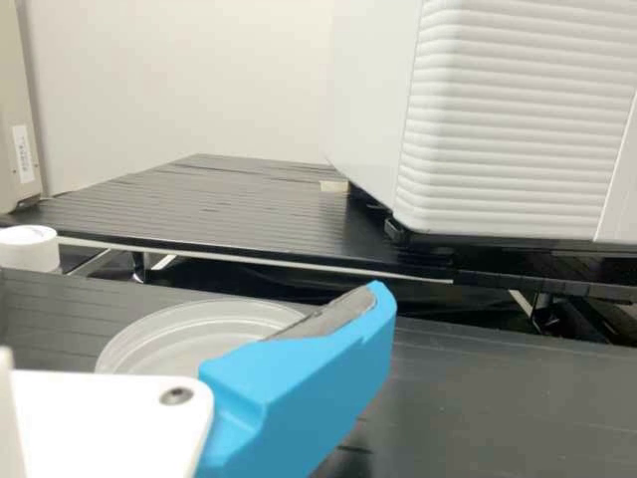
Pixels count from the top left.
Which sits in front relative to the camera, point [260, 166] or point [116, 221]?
Point [116, 221]
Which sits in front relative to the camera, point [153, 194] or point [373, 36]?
Point [373, 36]
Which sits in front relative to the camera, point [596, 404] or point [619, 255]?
Point [596, 404]
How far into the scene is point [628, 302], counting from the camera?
342 millimetres
